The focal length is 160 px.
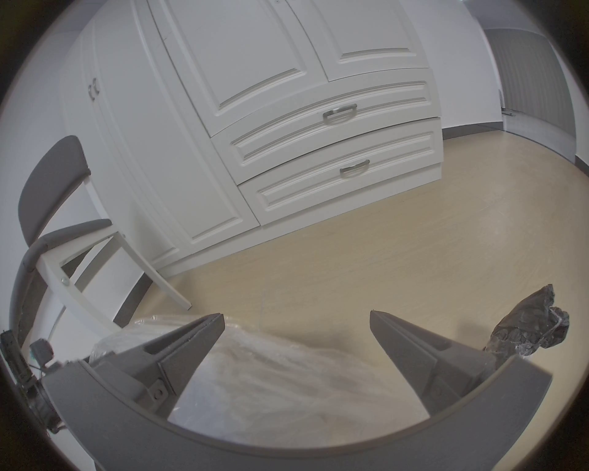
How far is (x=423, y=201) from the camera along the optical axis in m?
0.46

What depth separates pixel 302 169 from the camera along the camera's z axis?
496 mm

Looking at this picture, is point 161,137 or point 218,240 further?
point 218,240

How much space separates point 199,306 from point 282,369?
0.41m

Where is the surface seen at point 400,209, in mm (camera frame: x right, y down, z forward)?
(369, -93, 486)

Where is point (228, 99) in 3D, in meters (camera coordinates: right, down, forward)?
(-0.195, -0.405, 0.358)

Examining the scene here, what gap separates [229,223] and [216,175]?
19.9cm

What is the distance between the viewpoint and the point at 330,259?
1.490 feet

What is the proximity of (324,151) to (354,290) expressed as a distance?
1.353 ft

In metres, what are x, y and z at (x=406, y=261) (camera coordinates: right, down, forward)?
(0.276, 0.062, 0.339)

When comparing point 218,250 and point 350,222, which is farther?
point 218,250

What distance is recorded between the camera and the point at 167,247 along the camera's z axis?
67.0 centimetres

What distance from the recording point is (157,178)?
0.48m

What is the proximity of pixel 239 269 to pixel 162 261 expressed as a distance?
53.2 centimetres

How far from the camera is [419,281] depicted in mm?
287

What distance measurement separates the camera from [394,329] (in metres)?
0.07

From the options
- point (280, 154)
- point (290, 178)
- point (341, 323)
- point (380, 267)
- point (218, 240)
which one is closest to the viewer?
point (341, 323)

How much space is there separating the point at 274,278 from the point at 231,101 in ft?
1.83

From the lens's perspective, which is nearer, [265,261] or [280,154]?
[280,154]

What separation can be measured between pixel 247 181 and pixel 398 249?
508mm

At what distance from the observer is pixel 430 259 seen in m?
0.31

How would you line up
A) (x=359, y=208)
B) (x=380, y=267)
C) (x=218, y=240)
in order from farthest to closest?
1. (x=218, y=240)
2. (x=359, y=208)
3. (x=380, y=267)

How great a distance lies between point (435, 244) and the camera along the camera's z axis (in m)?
0.33
